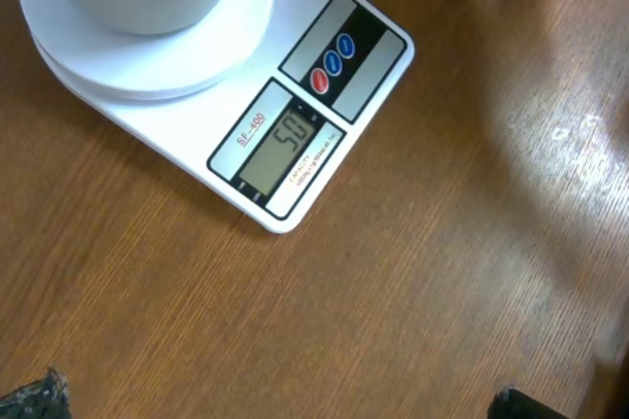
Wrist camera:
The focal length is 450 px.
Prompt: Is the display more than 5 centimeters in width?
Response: no

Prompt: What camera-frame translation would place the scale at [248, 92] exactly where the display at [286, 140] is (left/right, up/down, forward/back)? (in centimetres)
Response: right by 2.2 centimeters, then down by 2.8 centimeters, then forward by 0.1 centimeters

